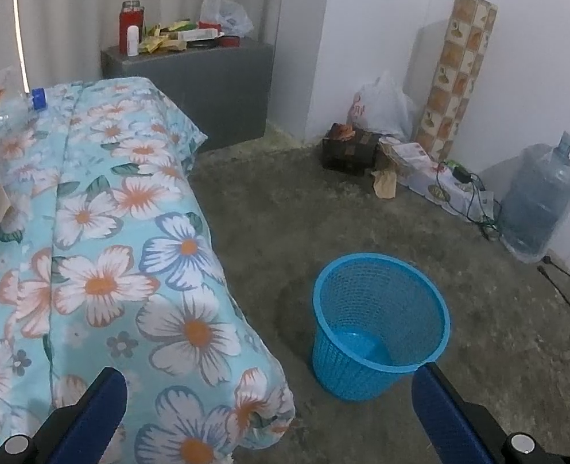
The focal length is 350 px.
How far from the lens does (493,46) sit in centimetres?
111.1

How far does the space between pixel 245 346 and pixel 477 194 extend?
49.26 inches

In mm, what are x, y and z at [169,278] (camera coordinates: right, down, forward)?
(-75, 29, 220)

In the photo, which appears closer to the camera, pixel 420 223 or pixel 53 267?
pixel 53 267

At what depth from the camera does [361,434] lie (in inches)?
24.07

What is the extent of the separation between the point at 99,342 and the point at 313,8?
1.318 metres

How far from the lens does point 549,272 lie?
1.084 m

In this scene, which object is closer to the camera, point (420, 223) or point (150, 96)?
point (150, 96)

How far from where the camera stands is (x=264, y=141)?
143.6cm

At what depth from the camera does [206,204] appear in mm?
1065

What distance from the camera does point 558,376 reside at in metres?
0.741

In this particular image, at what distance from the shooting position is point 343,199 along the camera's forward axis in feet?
3.880

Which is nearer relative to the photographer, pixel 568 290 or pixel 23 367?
pixel 23 367

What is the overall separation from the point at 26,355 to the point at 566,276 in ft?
5.232

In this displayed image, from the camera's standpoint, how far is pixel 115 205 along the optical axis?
268 mm

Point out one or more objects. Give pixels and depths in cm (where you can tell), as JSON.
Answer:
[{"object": "patterned roll", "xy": [460, 72], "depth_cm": 112.5}, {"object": "grey cabinet", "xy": [208, 77], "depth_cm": 109.8}, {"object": "water jug", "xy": [541, 204]}, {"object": "blue cap", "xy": [39, 98], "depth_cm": 37.1}, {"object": "blue mesh wastebasket", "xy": [377, 325]}]

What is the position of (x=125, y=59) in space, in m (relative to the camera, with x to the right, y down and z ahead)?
(-0.484, -0.557, 0.943)

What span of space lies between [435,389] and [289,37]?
144.1 cm
